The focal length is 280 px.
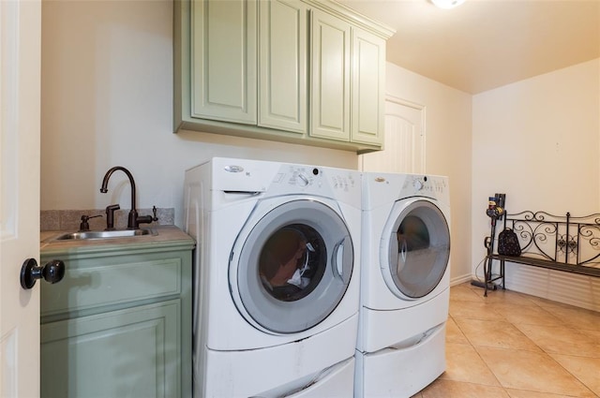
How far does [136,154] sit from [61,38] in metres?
0.66

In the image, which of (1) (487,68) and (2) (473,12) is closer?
(2) (473,12)

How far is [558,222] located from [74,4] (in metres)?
4.19

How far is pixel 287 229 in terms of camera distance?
117 centimetres

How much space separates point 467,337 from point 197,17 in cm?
272

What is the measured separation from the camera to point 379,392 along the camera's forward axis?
1.34 meters

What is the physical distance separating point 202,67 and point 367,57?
1.19 metres

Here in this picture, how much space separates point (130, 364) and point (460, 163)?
3611 millimetres

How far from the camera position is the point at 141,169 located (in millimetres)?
1605

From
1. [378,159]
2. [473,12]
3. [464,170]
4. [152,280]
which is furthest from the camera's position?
[464,170]

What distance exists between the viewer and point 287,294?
116 cm

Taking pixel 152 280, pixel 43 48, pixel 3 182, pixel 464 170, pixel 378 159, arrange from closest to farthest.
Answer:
pixel 3 182 < pixel 152 280 < pixel 43 48 < pixel 378 159 < pixel 464 170

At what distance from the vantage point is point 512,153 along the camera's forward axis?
10.2 feet

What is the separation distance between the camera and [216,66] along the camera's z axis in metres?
1.45

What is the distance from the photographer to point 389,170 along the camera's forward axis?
2.78 m

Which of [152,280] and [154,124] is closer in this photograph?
[152,280]

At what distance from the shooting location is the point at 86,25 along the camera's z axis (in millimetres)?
1477

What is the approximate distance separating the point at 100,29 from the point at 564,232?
4099 millimetres

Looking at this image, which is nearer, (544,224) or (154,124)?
(154,124)

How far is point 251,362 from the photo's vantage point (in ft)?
3.45

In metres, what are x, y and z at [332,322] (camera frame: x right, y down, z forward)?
(0.14, 0.55, 1.23)

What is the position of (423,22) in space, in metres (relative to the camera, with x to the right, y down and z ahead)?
(0.90, -1.30, 2.03)

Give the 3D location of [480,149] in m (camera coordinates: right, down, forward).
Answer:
(2.21, -0.61, 3.39)
